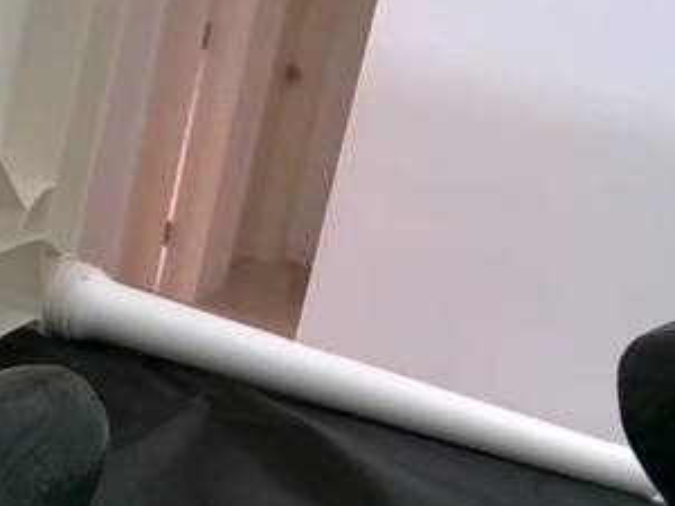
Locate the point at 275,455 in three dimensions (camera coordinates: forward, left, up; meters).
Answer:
(0.484, 0.033, -0.110)

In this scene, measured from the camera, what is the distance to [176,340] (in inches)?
21.50

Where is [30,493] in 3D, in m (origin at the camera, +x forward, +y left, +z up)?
(0.076, 0.027, -0.021)

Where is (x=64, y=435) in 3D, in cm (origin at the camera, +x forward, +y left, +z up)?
(8.6, 2.7, -1.8)

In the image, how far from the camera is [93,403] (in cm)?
9.8

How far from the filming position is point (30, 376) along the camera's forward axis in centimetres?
8.9

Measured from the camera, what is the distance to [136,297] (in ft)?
1.789

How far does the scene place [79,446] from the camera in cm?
8.9

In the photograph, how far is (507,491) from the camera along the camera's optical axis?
1.703 feet

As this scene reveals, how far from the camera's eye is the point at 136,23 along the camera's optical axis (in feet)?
1.630

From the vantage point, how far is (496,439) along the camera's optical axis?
53.6cm

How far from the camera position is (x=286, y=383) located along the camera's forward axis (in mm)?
547
